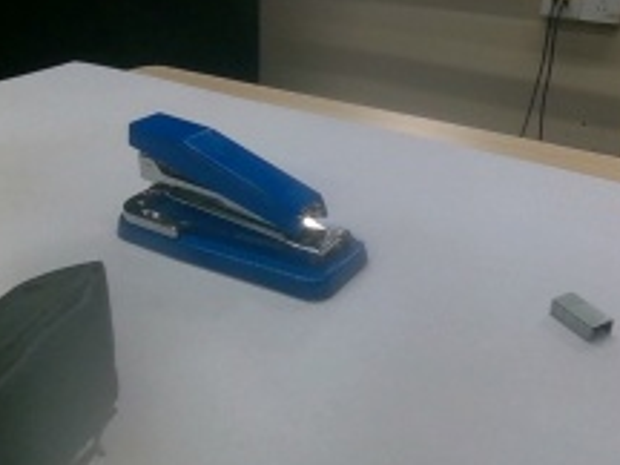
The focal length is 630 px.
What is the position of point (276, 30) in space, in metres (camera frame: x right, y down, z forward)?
(-0.087, -0.555, 1.728)

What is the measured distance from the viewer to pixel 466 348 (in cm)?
25.2

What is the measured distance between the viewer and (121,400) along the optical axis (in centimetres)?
23.3

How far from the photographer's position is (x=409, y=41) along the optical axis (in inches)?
60.64

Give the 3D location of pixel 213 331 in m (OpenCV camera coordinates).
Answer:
(-0.040, 0.042, 0.268)

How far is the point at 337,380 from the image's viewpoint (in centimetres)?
23.9

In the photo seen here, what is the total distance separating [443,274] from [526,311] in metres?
0.045

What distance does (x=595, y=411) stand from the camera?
0.718ft

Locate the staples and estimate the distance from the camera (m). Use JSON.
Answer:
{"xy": [581, 317], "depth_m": 0.257}

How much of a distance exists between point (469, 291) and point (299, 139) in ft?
0.724

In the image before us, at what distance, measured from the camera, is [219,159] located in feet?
1.006

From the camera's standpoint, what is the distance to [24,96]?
577mm

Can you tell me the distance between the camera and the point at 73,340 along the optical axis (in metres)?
0.079

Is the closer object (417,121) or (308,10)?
(417,121)

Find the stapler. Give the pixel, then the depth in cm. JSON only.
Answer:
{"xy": [233, 205], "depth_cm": 31.0}

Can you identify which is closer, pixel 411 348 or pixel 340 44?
pixel 411 348

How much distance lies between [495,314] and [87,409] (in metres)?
0.220

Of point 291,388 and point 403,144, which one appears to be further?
point 403,144

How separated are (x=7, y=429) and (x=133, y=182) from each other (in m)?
0.353
